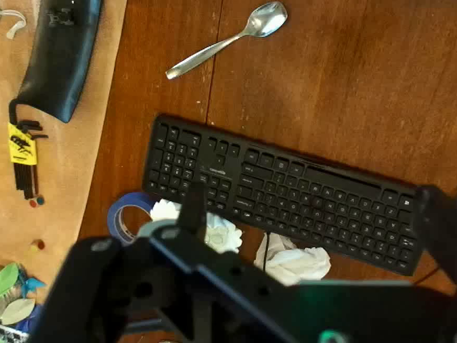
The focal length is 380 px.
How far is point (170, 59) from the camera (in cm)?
58.8
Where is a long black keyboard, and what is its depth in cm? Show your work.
Pixel: (336, 207)
Edges: (274, 232), (298, 154)
Size in the image = √((298 − 274)² + (232 − 154)²) = 82 px
Real size ≈ 13.3 cm
Distance = focal length × real size ÷ size in the image = 380 × 13.3 ÷ 82 = 61.6 cm
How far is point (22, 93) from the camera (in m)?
0.620
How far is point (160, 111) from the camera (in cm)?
61.9
